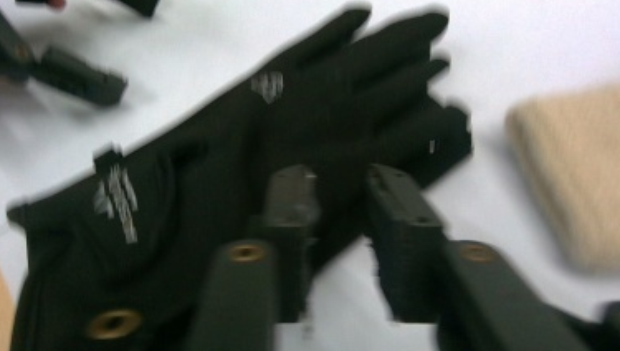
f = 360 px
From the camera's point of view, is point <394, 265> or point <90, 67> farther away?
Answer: Point <90, 67>.
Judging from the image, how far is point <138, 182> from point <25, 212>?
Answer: 2.0 inches.
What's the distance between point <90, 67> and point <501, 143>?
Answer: 8.3 inches.
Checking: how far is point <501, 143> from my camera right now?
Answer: 6.8 inches.
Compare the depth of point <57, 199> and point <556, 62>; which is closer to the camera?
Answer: Point <57, 199>.
